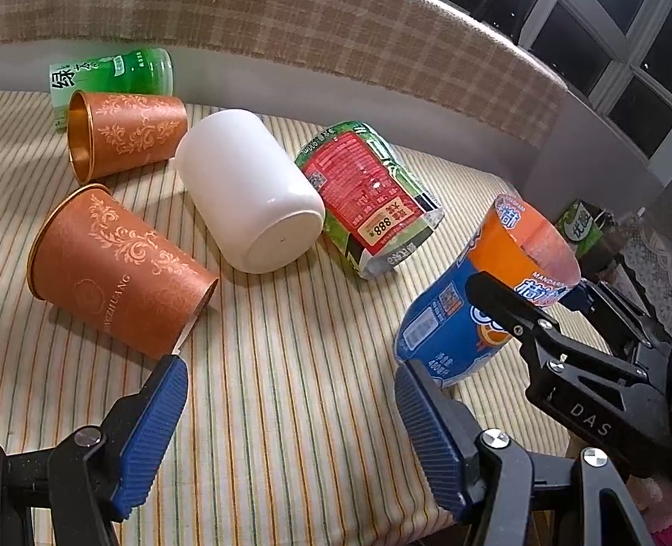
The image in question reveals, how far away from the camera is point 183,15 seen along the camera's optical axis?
0.28m

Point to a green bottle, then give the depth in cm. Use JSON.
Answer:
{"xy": [111, 75], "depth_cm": 24.6}

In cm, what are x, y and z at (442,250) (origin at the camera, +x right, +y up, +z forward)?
(10.5, 2.1, 35.9)

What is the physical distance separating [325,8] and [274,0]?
0.05 meters

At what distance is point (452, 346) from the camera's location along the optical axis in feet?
0.67

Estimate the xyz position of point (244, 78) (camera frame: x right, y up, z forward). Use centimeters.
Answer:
(-9.6, 21.6, 36.6)

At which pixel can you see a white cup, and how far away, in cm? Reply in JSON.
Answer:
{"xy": [251, 190], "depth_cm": 20.4}

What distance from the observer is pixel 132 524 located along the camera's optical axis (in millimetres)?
126

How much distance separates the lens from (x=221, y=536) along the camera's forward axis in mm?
141

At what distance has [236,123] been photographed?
0.23 m

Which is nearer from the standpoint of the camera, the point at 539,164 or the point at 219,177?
the point at 219,177

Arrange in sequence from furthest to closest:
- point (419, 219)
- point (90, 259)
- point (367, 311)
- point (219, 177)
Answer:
1. point (367, 311)
2. point (419, 219)
3. point (219, 177)
4. point (90, 259)

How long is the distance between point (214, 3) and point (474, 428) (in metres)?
0.39

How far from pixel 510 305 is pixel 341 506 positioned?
0.443 ft

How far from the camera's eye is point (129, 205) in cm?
23.8

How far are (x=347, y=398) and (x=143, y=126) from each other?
22.9 cm

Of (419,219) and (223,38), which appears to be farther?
(223,38)

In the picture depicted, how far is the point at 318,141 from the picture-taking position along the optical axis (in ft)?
0.84

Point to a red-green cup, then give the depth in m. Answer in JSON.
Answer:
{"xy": [369, 193], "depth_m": 0.242}

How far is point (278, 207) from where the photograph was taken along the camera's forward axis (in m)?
0.20
